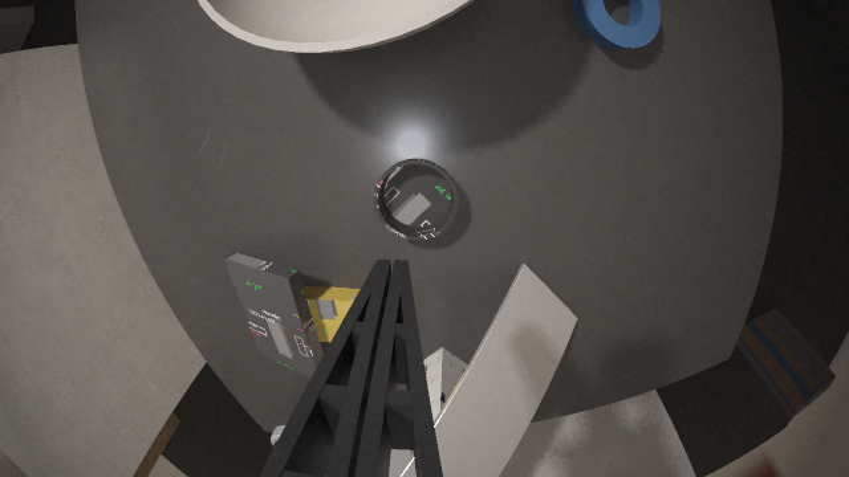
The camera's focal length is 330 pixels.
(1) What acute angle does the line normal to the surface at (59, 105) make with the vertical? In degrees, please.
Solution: 90
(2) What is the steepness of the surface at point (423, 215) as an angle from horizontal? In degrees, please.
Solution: 0
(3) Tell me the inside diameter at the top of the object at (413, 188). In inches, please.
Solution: 2
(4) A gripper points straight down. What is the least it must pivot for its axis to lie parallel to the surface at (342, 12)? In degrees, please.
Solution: 46
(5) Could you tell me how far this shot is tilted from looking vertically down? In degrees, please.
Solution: 26
